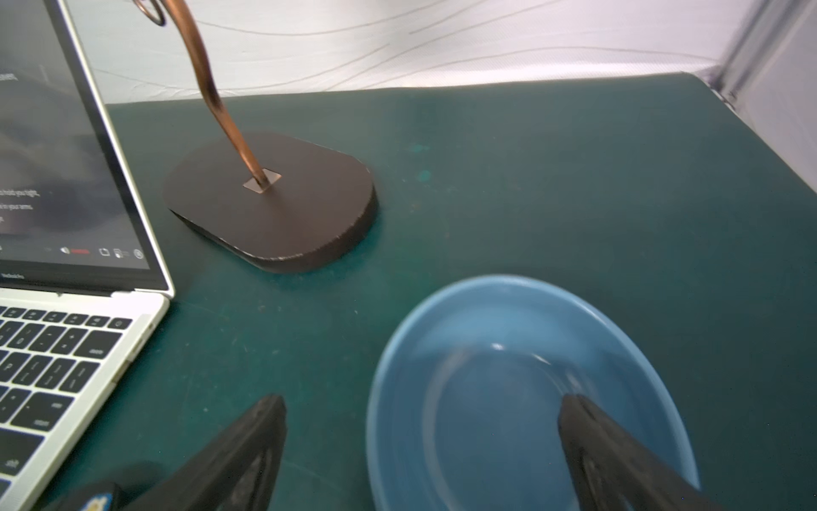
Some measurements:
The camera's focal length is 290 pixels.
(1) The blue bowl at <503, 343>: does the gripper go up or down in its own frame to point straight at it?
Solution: down
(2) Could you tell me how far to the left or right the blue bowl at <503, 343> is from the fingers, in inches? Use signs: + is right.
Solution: 2.0
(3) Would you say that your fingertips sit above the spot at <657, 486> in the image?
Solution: yes
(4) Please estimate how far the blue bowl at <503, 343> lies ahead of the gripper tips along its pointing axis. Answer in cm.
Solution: 6.5
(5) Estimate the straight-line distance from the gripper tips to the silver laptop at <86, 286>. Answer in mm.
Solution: 282
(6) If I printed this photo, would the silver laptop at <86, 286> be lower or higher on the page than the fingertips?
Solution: higher
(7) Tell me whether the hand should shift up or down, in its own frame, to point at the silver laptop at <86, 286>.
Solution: down
